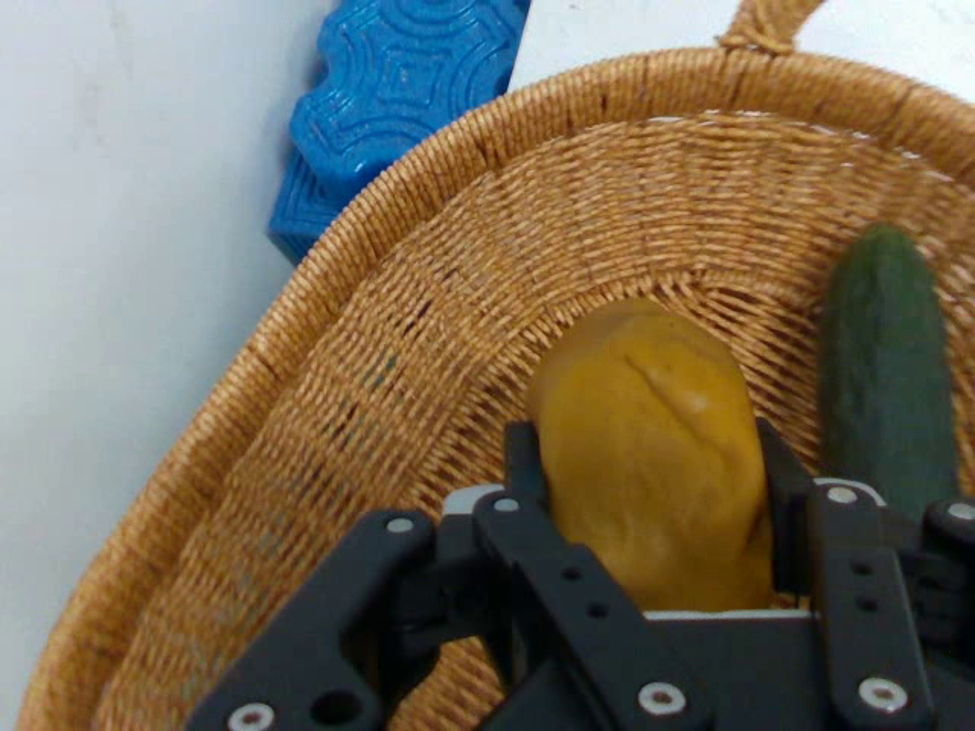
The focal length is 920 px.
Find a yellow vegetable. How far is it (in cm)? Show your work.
Position in the image: (637, 399)
Opposite edges: (551, 486), (757, 439)
Apparent span = sqrt((757 - 551)^2 + (486 - 439)^2) = 211 px
Physical span ≈ 3.8 cm
Distance from the camera = focal length * physical span / apparent span = 920 * 3.8 / 211 = 16.6 cm
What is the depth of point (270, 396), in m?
0.28
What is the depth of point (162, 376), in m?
0.44
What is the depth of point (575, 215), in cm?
32.4
